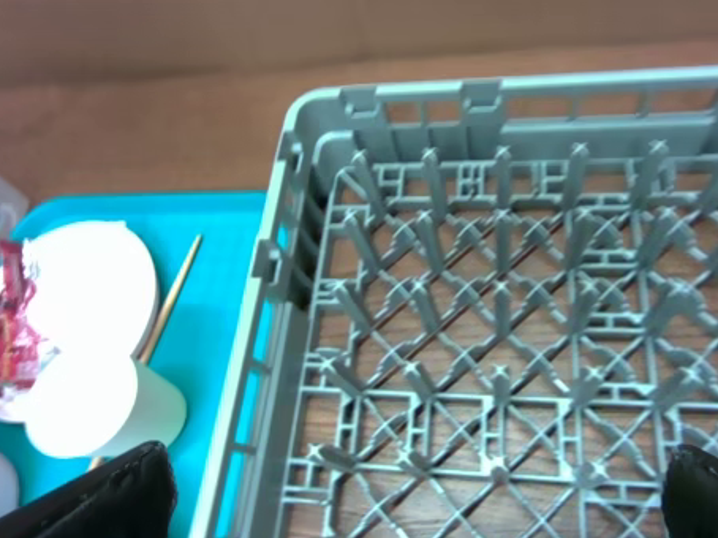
With respect to the white cup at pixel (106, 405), does a rightward slide of the gripper in the camera image move it toward it or away from it? Answer in JSON. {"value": "away from it"}
With columns numbered from the left edge, is the column shift that would bring the white cup to the centre positive or negative? Answer in JSON. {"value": "positive"}
